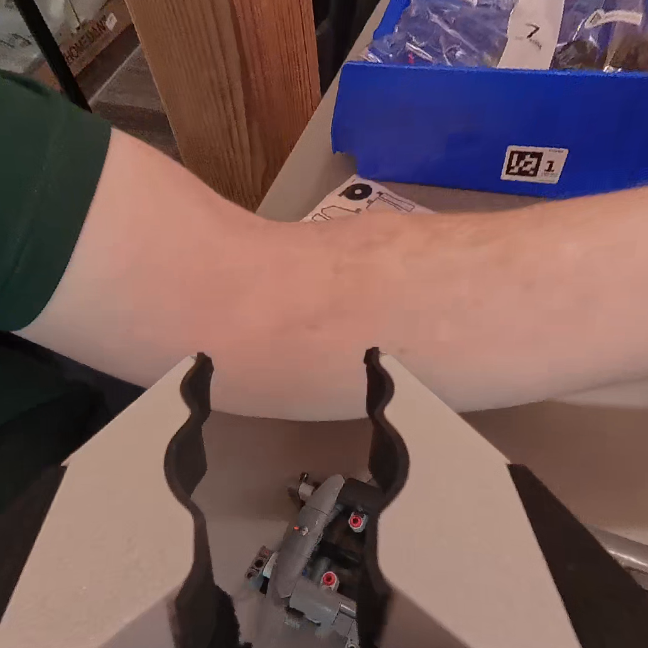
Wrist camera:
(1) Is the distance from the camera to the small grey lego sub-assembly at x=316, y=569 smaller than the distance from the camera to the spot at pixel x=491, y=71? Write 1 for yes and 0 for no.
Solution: 1
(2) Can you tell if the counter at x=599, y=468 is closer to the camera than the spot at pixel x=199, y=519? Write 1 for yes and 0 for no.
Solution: 0
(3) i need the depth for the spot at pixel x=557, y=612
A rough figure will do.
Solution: 6 centimeters, roughly.
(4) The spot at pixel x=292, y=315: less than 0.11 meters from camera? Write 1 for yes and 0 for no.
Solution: 0
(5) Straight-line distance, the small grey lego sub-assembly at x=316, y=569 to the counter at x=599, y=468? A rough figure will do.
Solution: Looks like 18 centimeters.
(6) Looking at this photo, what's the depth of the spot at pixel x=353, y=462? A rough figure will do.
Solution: About 31 centimeters from the camera.
